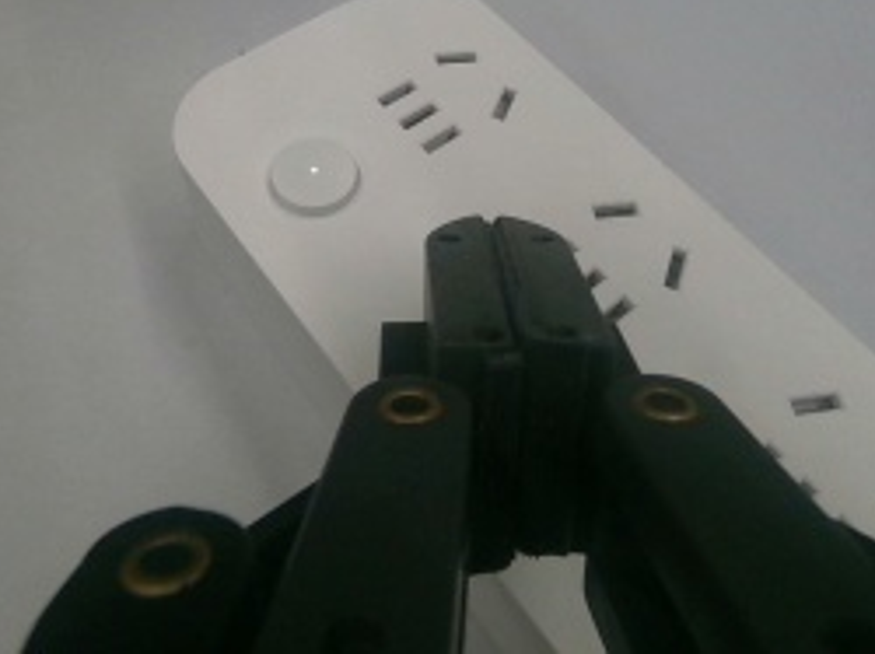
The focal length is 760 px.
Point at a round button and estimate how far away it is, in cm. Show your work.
Pixel: (313, 176)
Endpoints: (284, 207), (343, 147)
Span in the image = √((343 - 284)² + (207 - 147)²) = 84 px
True span ≈ 1.5 cm
Depth = focal length · true span / span in the image = 760 · 1.5 / 84 = 13.6 cm
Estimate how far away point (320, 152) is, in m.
0.132
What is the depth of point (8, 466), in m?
0.135
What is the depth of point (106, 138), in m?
0.172
